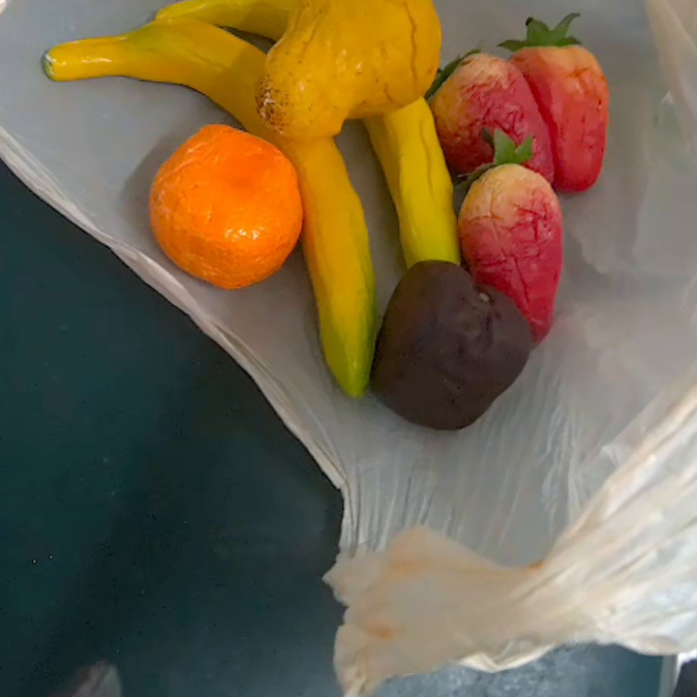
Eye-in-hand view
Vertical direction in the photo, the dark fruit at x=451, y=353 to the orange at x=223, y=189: up.
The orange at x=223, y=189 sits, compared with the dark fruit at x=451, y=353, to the left in the photo.
